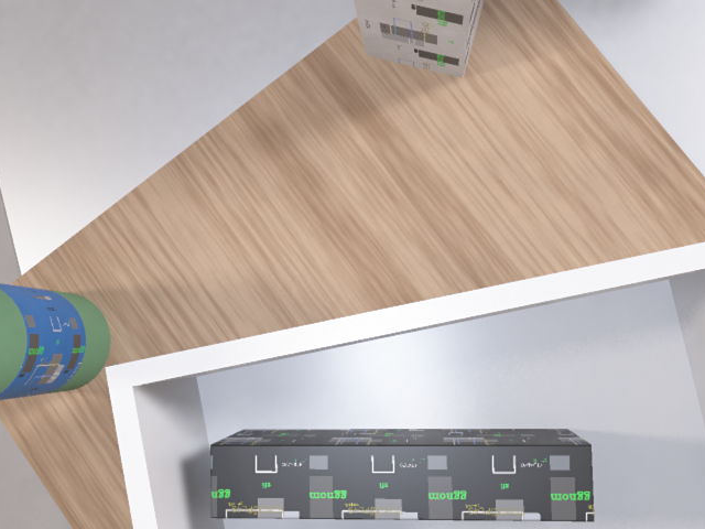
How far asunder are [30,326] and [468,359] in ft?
0.790

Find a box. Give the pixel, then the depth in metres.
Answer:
(403, 474), 0.443 metres

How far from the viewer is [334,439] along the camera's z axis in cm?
47.3

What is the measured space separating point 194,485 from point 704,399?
28.0 centimetres

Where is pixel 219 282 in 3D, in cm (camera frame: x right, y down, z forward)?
(-8.0, 1.1, 54.5)

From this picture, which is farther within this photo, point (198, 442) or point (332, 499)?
point (198, 442)

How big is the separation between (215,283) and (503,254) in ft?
0.563

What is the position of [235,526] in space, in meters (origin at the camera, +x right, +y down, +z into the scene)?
(-0.068, 0.152, 0.529)

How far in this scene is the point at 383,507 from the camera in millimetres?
442

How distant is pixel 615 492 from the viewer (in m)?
0.512

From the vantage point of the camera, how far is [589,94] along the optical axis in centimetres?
53.5

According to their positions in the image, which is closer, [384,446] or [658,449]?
[384,446]

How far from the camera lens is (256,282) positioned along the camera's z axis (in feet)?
1.782

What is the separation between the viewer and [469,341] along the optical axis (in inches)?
20.72

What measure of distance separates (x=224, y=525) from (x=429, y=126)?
10.37 inches

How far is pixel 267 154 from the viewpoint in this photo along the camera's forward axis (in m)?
0.549

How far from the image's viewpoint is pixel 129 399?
0.422 metres
